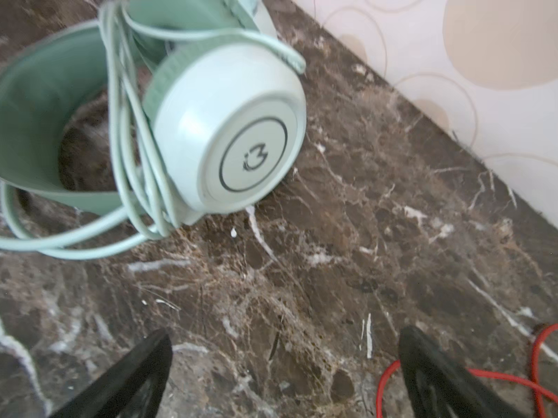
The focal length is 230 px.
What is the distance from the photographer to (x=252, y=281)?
17.1 centimetres

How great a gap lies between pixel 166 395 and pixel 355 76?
11.82 inches

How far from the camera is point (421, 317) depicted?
6.64 inches

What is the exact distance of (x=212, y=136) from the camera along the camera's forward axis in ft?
0.357

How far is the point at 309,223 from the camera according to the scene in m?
0.189

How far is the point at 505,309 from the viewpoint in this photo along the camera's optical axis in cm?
17.4

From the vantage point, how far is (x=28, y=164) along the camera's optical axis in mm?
163

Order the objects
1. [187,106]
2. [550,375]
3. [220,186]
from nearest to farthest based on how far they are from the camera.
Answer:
1. [187,106]
2. [220,186]
3. [550,375]

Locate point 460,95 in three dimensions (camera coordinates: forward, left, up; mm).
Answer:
(211, -168, 98)

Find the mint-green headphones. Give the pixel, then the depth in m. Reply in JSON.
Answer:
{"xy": [234, 138], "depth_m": 0.121}

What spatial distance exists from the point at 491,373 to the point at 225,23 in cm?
27.0

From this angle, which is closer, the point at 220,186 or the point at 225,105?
the point at 225,105

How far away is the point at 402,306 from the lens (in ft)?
0.560

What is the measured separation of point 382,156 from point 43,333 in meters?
0.279

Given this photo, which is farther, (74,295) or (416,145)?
(416,145)

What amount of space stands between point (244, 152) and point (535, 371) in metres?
0.241

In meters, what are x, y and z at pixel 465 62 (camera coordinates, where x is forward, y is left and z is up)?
(0.195, -0.160, 0.118)

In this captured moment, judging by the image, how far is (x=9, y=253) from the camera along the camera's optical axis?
0.170 m
